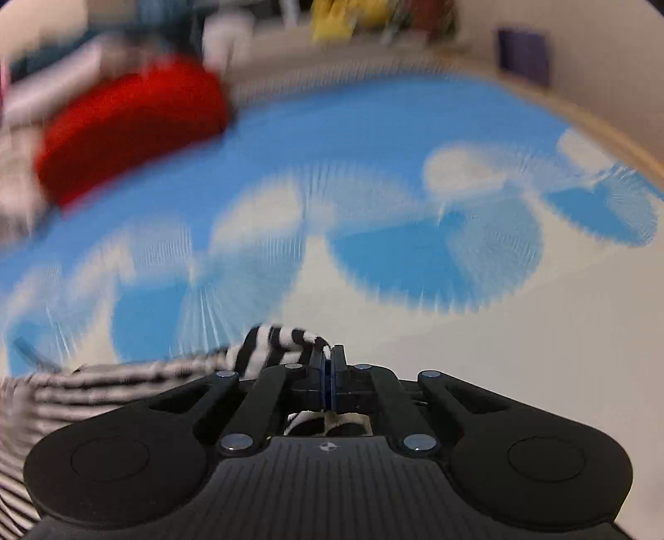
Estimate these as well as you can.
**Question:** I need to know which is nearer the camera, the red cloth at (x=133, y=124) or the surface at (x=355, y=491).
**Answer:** the surface at (x=355, y=491)

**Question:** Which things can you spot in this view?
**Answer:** Black gripper, striped fabric, blue-and-cream patterned surface, red item, blurry background objects

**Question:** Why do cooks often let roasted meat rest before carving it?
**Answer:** Resting helps the meat hold on to more of its juices when it is cut.

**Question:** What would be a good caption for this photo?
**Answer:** A black gripper pinches a striped piece of fabric.

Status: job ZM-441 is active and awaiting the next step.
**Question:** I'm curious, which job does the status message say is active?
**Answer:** The active job is ZM-441.

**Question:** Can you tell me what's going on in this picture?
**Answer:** A black two-fingered gripper is holding part of a black-and-white striped fabric above a surface with a blue and cream pattern, with a red item and other blurry objects behind it.

